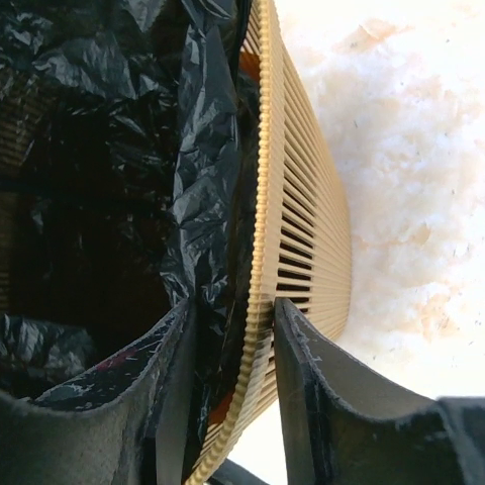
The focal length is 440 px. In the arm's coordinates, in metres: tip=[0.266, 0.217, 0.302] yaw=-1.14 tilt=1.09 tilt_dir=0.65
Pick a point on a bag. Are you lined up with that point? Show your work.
Bag: pixel (207, 232)
Going straight down, the gripper lands at: (234, 305)
Gap right in the picture ≈ -0.003 m
Gap up in the picture ≈ 0.022 m
Picture right, in the arm's axes = (cos(yaw), sin(yaw)) = (cos(-1.14), sin(-1.14)) = (0.418, -0.909)
Picture up, in the arm's axes = (-sin(yaw), cos(yaw)) = (0.909, 0.418)
Move = gap right × picture right + gap up × picture up = -0.003 × (0.418, -0.909) + 0.022 × (0.909, 0.418) = (0.019, 0.012) m
New position = tip + move = (0.266, 0.217) + (0.019, 0.012) = (0.285, 0.229) m
Length of the move = √(0.019² + 0.012²) = 0.022 m
Lined up (within 0.02 m)? 0.022 ≥ 0.02, so no
